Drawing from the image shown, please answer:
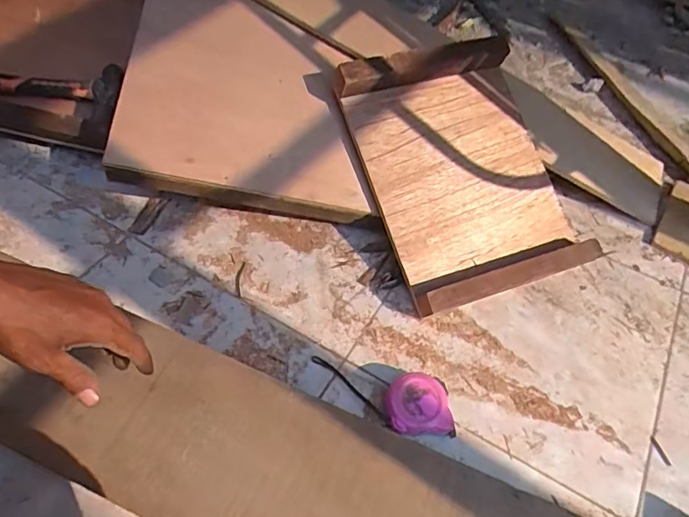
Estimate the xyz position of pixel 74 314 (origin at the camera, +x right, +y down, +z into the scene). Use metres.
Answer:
(-0.201, 0.042, 0.380)

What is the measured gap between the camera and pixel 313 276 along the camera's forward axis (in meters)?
0.787

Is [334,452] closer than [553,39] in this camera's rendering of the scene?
Yes

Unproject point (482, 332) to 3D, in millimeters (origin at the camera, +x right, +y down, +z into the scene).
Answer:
(203, 109, 748)

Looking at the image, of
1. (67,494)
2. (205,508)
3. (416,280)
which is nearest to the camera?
(205,508)

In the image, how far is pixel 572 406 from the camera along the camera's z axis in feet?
2.269

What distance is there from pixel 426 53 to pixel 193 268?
1.648ft

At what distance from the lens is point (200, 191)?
78.5 centimetres

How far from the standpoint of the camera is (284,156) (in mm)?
809

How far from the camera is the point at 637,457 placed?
0.654 m

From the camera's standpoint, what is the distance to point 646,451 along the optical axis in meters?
0.659

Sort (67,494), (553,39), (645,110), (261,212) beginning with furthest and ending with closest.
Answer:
1. (553,39)
2. (645,110)
3. (261,212)
4. (67,494)

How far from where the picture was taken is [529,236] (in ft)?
2.703

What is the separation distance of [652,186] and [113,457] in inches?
38.95

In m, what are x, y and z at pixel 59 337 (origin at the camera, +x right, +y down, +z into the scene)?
(-0.212, 0.059, 0.379)

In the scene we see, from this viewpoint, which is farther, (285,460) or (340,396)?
(340,396)

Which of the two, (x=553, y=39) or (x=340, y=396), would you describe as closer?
(x=340, y=396)

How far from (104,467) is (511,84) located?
88.1 centimetres

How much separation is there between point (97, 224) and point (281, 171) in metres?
0.309

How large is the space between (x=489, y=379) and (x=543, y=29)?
1.022m

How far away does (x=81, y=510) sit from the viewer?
566mm

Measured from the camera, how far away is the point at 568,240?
836 millimetres

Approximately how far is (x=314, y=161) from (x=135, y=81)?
11.27 inches
